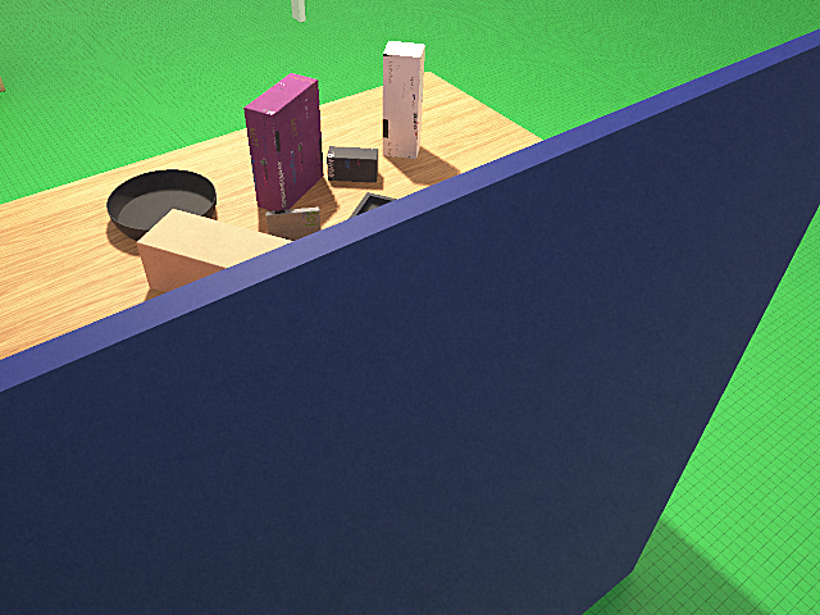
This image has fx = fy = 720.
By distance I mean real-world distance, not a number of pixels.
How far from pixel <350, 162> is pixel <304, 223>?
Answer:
15.6 cm
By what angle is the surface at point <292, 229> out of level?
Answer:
90 deg
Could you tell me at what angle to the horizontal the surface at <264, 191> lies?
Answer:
90 deg
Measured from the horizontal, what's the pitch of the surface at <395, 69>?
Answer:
90 deg
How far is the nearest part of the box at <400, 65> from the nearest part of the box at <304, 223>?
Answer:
22.4 cm
